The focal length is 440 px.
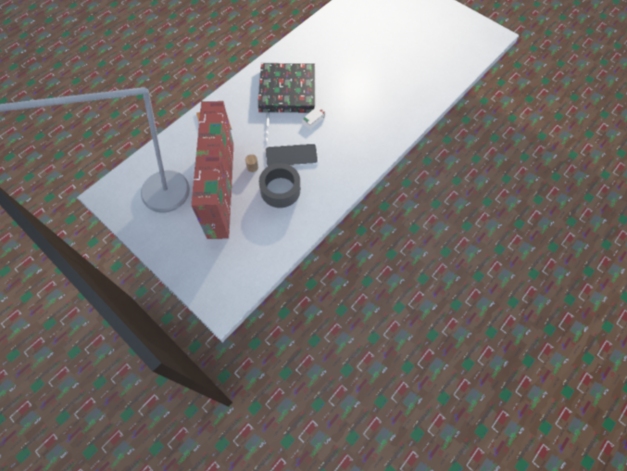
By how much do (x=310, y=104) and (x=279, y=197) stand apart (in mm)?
327

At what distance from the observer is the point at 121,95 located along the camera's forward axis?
83.7 centimetres

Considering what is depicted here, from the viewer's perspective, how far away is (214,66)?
224.8 cm

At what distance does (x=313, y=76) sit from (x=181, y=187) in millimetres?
511

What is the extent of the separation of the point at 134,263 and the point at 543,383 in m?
1.624

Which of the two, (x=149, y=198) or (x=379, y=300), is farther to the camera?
(x=379, y=300)

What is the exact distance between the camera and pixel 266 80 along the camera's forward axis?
1296 mm

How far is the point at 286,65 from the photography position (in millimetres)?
1322

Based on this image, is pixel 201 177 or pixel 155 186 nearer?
pixel 201 177

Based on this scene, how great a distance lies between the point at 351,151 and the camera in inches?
48.56

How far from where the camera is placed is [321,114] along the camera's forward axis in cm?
125.6

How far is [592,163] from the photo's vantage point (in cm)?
203.7

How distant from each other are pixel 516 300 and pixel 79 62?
7.739ft

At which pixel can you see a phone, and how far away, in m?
[292,155], 1.215 m

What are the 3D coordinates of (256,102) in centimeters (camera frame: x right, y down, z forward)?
(-17.0, -39.4, 130.2)

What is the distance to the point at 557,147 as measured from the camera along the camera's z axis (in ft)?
6.793

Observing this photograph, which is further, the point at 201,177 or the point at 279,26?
the point at 279,26

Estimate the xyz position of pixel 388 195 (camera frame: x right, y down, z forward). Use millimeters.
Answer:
(328, -177, 1947)

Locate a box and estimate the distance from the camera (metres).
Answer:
[213,171], 0.990 metres
